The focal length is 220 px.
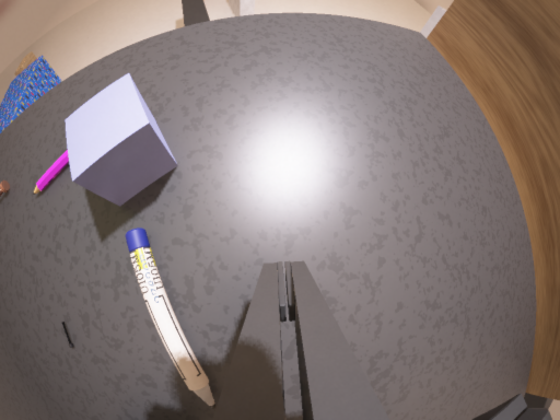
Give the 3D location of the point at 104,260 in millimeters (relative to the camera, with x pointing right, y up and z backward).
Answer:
(-123, -36, -116)

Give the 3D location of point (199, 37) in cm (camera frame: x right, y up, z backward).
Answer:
(-8.7, 18.6, -17.4)

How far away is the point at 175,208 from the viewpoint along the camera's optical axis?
132 mm

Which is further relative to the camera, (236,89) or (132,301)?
(236,89)

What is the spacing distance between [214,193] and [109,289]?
103 mm

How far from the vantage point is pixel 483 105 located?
23.9 centimetres

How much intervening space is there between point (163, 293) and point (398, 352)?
17.2 centimetres

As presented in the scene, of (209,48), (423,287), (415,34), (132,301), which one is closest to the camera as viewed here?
(132,301)

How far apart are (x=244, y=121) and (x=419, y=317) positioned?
0.671 ft

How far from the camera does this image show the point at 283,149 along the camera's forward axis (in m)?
0.151

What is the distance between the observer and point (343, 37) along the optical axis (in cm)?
20.1

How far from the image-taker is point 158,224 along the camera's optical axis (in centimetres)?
12.8

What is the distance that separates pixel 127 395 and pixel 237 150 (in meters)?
0.206

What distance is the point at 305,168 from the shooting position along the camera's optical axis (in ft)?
0.490

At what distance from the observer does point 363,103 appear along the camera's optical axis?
0.570 feet

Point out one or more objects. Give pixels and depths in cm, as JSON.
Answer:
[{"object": "cube", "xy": [116, 143], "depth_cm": 8.3}, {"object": "marker", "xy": [165, 315], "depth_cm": 10.4}]

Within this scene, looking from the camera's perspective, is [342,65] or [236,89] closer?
[236,89]

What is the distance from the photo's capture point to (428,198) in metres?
0.159
